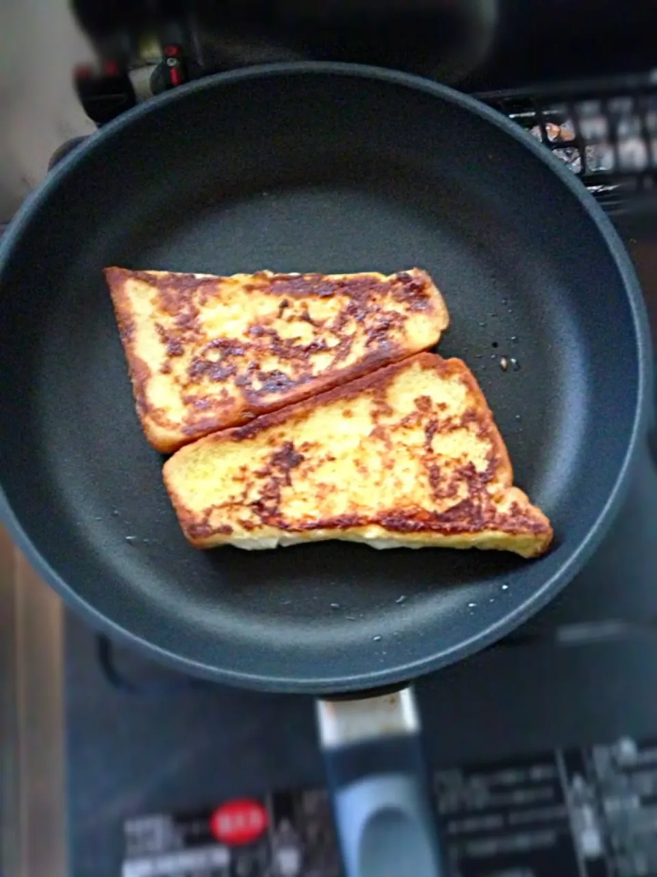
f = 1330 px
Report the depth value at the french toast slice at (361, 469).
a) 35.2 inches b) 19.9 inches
b
